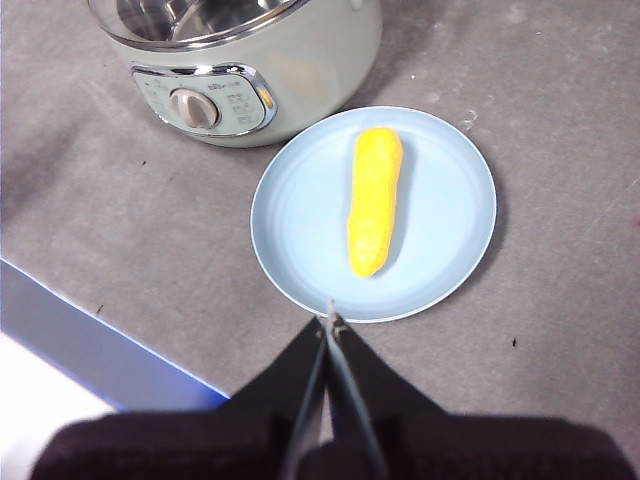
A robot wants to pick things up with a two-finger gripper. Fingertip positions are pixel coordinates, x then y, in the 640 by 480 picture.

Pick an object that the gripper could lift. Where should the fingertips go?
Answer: [[343, 209], [410, 208]]

